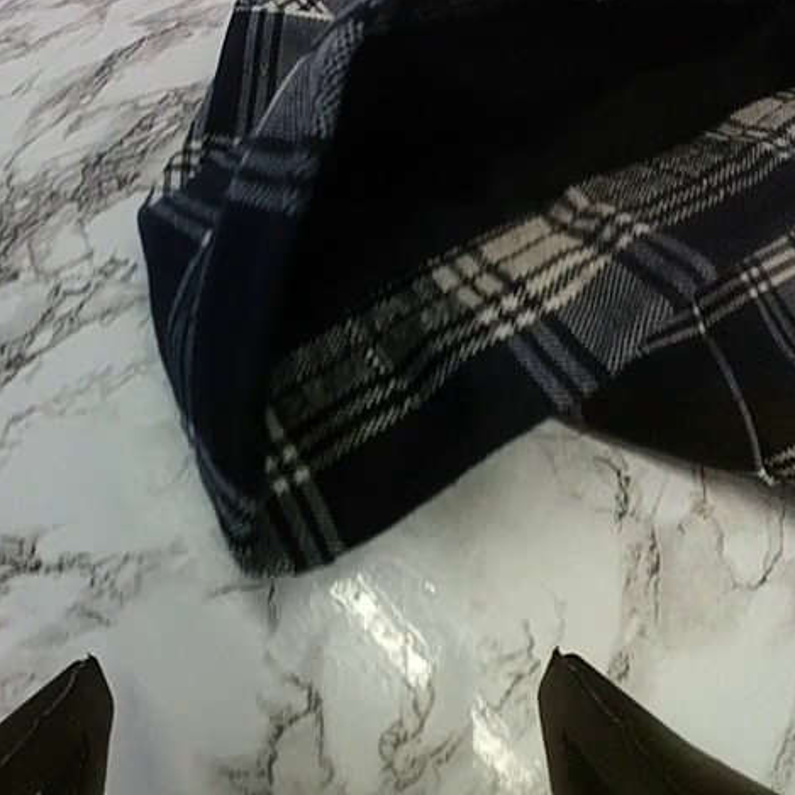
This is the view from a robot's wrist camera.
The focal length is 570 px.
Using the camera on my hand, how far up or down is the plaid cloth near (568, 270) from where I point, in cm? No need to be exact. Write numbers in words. Seven centimetres up
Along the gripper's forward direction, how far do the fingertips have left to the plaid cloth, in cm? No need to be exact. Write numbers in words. Four centimetres
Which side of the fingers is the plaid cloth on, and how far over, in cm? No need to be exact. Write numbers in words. Five centimetres to the right
